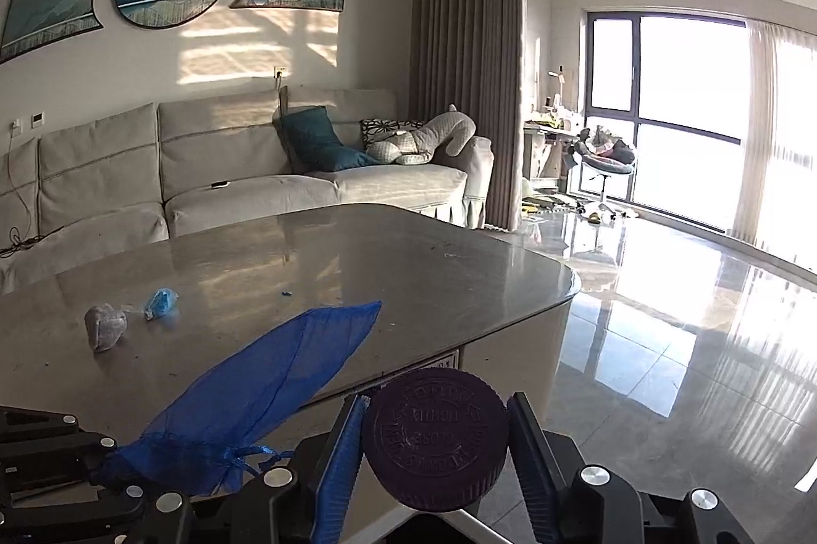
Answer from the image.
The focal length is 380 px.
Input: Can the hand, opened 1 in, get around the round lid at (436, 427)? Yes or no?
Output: no
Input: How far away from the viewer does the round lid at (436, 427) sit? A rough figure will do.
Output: approx. 10 cm
